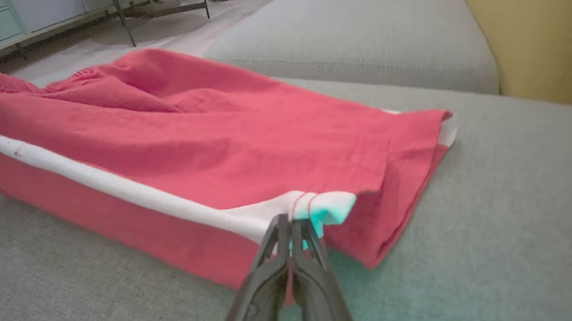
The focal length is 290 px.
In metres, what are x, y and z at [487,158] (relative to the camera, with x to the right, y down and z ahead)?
(0.139, -0.002, 0.198)

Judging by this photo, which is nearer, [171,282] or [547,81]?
[171,282]

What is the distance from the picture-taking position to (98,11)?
2292 mm

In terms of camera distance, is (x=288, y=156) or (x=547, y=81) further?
(x=547, y=81)

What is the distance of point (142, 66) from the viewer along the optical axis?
0.261m

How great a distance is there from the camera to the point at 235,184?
16.2 centimetres

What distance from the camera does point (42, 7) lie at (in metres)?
1.911

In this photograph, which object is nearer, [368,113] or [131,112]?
[131,112]

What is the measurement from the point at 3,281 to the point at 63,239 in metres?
0.038

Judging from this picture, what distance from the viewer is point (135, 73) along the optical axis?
25.6 centimetres

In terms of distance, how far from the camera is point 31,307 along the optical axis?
13.8 centimetres

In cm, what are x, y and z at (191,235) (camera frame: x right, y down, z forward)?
(-4.7, 3.7, 13.9)

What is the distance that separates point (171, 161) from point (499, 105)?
0.281 metres

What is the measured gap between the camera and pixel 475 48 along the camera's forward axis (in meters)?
0.508

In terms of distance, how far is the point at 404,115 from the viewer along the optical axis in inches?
8.70

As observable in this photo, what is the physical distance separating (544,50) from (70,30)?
298.7cm

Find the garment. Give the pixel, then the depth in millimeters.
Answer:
[176,130], 190 millimeters

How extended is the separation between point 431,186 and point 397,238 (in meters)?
0.051
